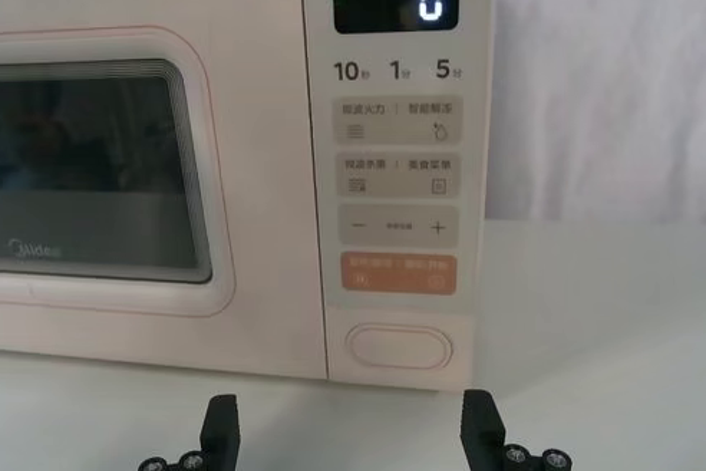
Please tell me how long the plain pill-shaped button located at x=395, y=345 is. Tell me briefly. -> 5.7 cm or so.
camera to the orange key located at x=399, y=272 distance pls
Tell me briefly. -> Maybe 28.8 cm.
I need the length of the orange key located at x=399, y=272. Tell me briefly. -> My estimate is 5.7 cm.
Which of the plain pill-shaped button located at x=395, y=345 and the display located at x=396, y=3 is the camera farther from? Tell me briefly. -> That would be the plain pill-shaped button.
